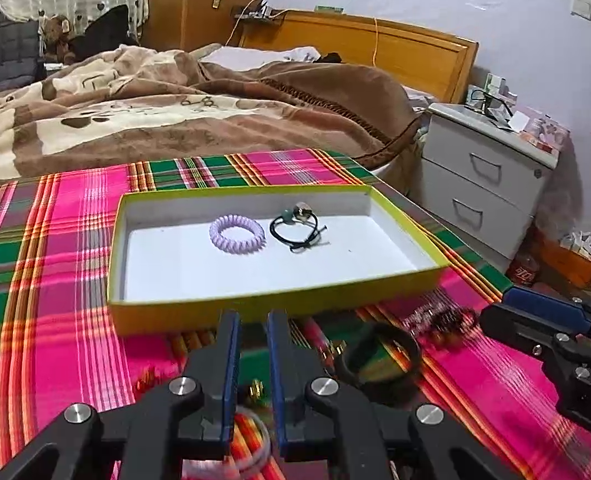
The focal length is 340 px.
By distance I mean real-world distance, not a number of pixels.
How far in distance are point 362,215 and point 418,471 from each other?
358 millimetres

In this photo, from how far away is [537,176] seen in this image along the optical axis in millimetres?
724

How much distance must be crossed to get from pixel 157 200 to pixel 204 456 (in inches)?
11.44

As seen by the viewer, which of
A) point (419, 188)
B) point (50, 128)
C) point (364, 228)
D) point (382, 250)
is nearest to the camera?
point (382, 250)

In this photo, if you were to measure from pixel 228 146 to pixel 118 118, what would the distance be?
30.6 centimetres

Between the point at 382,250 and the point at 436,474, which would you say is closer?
the point at 436,474

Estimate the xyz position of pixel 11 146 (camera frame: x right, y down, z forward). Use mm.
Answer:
(-626, -207, 543)

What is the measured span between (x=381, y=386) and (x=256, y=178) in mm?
321

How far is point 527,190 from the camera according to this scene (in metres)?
0.756

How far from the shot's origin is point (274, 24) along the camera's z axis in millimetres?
1727

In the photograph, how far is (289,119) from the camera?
37.23 inches

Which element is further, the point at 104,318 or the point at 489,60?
the point at 489,60

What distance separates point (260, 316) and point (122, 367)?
103 millimetres

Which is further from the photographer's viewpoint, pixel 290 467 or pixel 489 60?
pixel 489 60

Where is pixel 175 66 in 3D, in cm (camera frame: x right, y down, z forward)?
(-46.9, -70.4, 118.9)

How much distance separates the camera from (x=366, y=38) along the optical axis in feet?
4.422

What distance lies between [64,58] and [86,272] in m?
2.291

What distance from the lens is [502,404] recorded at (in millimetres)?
206

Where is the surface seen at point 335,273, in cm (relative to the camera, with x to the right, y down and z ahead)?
(3.6, 3.0, 30.5)

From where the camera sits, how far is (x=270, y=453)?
16.4 centimetres

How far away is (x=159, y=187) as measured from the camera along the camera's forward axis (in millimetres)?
385

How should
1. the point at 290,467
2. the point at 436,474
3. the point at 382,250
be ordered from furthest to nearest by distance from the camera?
the point at 382,250 > the point at 290,467 > the point at 436,474

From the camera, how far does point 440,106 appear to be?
88.0 centimetres
